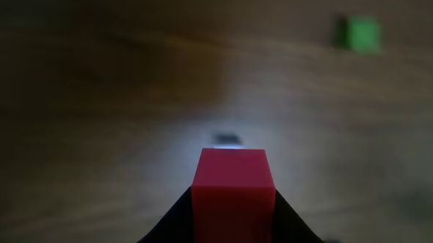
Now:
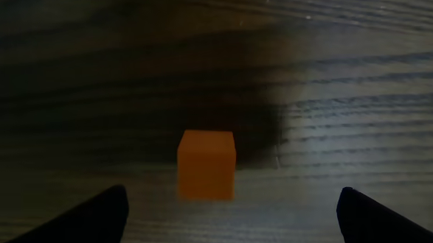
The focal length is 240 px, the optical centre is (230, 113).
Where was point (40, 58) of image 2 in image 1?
[15, 233]
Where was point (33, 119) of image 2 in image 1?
out of view
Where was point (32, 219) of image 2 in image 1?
out of view
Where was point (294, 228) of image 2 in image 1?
out of view
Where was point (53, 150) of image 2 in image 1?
out of view
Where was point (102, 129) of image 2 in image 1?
out of view
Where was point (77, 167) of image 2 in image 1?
out of view
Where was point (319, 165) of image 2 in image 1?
out of view
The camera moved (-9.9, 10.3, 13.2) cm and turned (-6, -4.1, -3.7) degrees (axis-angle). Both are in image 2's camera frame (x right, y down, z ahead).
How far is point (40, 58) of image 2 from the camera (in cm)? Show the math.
In image 1: (15, 233)
Lens distortion: small
With the camera's turn undone = (15, 233) rotated by (6, 4.1, 3.7) degrees = (46, 185)
Shift in y = 185 - 58 = 127 px
Pixels from centre = 185 - 113 = 72 px
Depth = (focal length · move down - pixels from centre · move ahead) / shift = (240 · 10.3 - 72 · 13.2) / 127 = (2472 - 950.4) / 127 = 1521.6 / 127 = 12.0 cm
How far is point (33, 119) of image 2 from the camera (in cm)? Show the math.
In image 1: out of view, so can't triangulate
Depth ≈ 12.3 cm
